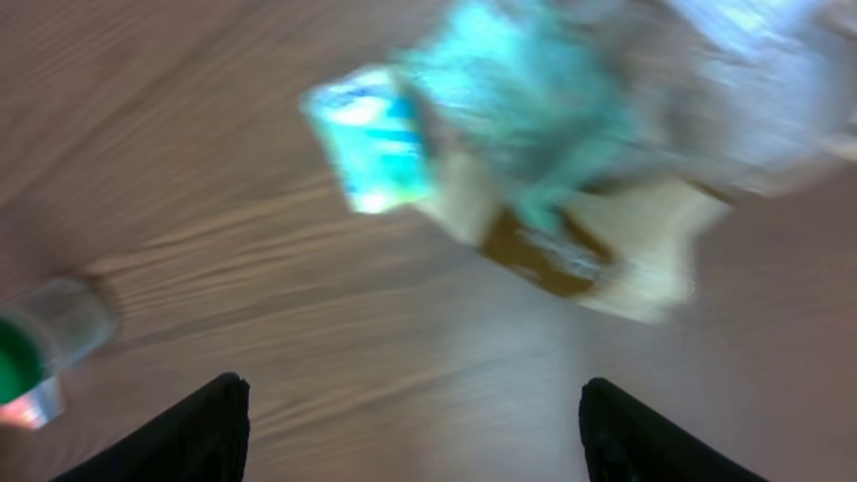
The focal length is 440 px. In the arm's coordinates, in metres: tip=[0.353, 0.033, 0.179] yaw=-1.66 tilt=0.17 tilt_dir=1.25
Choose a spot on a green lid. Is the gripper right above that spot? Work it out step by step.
Green lid: pixel (22, 372)
Spot straight below the gripper: (476, 185)
Error right in the picture ≈ -0.292 m
Error up in the picture ≈ -0.124 m
Picture right, in the arm's axes = (cos(yaw), sin(yaw)) = (cos(-1.66), sin(-1.66)) = (-0.089, -0.996)
Picture up, in the arm's axes = (-sin(yaw), cos(yaw)) = (0.996, -0.089)
Move = error right × picture right + error up × picture up = -0.292 × (-0.089, -0.996) + (-0.124) × (0.996, -0.089) = (-0.098, 0.302) m
Goal = tip + move = (0.353, 0.033) + (-0.098, 0.302) = (0.255, 0.335) m
Distance to move = √((-0.098)² + 0.302²) = 0.318 m
Lined up (within 0.02 m)? 0.318 ≥ 0.02, so no
